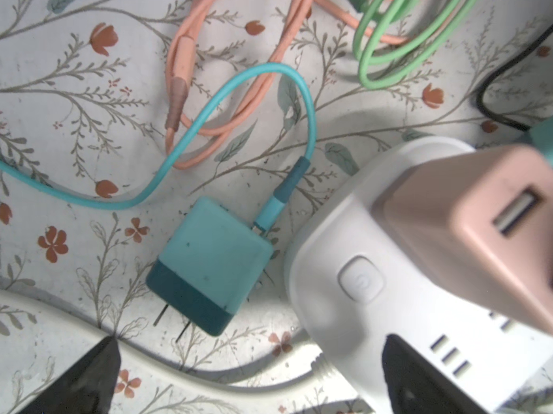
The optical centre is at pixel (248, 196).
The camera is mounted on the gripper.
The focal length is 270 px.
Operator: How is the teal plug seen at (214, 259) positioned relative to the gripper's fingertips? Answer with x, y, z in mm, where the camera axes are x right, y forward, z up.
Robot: -14, 19, 27
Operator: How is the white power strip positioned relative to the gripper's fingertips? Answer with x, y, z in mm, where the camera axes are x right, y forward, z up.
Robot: 45, 11, 15
